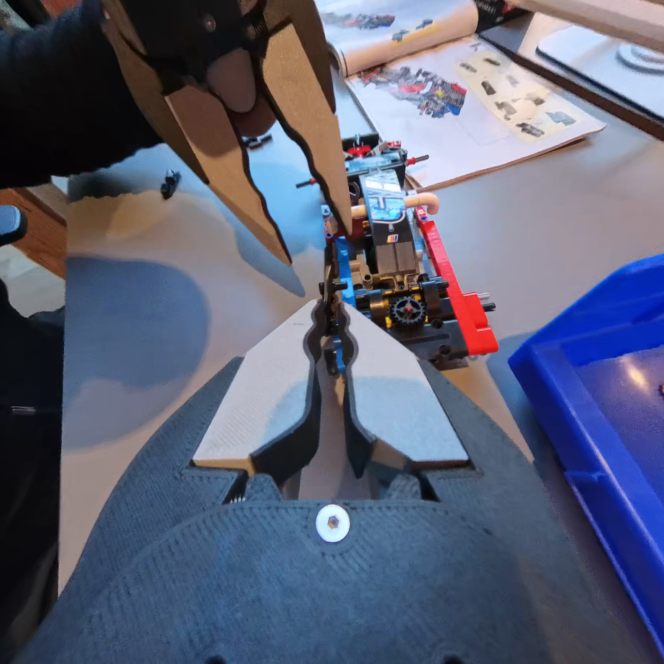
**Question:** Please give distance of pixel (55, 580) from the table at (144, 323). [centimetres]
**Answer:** 24.7 cm.

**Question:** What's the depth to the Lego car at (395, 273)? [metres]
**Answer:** 0.167 m.

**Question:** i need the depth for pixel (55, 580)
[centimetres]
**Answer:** 25.3 cm.

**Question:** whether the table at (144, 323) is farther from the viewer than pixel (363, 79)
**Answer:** No.

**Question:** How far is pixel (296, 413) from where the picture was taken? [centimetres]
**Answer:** 7.5 cm.

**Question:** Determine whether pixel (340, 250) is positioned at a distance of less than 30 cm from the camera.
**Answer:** Yes.

